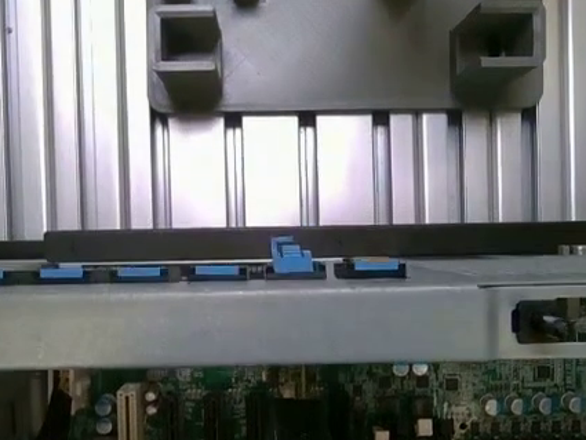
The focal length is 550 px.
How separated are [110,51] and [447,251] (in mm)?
201

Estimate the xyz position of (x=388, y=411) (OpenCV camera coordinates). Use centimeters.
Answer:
(4.6, 9.4, 26.5)

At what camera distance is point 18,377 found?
0.743ft

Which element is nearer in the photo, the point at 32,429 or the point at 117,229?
the point at 32,429

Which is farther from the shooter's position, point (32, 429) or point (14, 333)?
point (32, 429)

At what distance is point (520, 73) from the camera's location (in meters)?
0.27

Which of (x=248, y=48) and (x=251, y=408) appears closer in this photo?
(x=251, y=408)

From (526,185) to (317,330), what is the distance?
0.721 ft

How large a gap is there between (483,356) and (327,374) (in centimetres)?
15.7

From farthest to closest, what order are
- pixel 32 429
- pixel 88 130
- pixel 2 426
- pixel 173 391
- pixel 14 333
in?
pixel 88 130 → pixel 173 391 → pixel 32 429 → pixel 2 426 → pixel 14 333

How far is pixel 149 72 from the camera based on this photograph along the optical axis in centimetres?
28.4

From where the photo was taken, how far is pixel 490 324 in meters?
0.12

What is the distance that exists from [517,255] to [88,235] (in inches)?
8.25

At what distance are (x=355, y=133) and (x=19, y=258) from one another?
0.19 metres

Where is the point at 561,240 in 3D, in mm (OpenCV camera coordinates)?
(131, 10, 274)

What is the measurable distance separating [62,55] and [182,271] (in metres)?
0.20

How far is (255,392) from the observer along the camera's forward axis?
0.26 m

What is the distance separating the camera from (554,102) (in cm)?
30.0

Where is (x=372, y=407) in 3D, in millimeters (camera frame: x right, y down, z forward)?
(39, 93, 267)

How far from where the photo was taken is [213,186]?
28.7cm

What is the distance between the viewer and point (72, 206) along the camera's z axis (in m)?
0.28

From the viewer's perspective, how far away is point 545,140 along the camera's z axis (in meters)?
0.30

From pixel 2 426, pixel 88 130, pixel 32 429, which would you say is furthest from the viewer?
pixel 88 130
